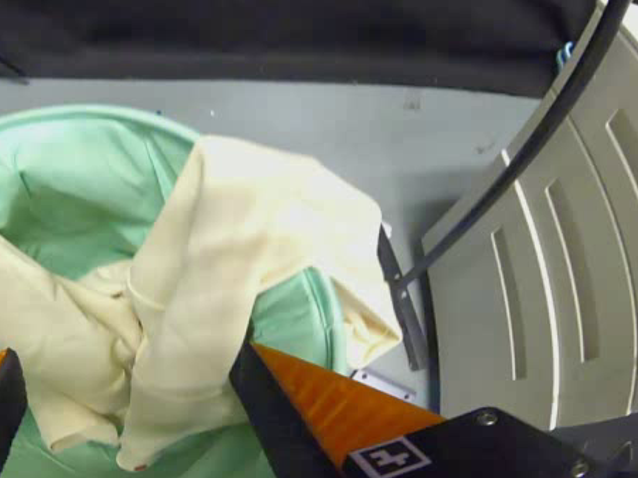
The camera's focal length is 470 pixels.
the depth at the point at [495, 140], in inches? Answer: 38.0 in
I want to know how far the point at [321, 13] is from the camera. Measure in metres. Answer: 0.817 m
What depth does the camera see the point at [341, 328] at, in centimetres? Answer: 24.0 cm
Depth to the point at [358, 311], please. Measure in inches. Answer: 11.1 in
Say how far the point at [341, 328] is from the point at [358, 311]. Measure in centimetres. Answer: 4.4 cm
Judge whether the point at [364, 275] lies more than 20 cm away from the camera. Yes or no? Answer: yes
